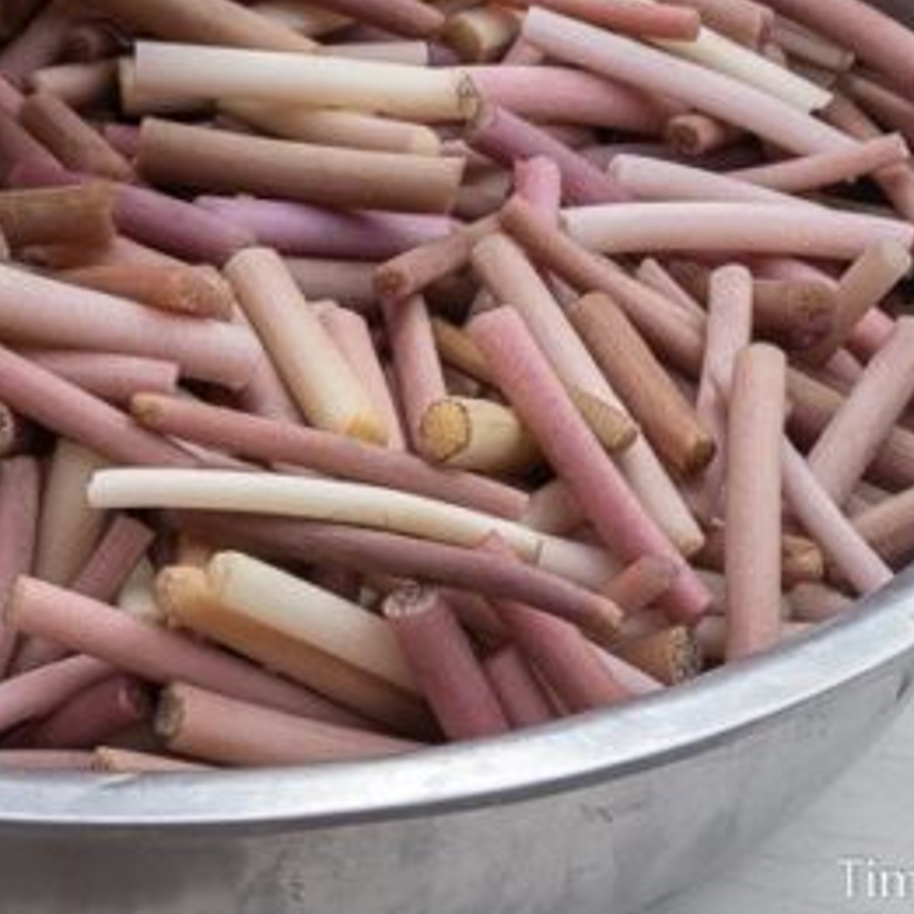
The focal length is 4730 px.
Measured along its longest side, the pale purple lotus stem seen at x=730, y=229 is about 0.10 m.
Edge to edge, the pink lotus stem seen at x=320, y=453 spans 0.01 m.
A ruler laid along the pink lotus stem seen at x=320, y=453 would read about 0.10 m.
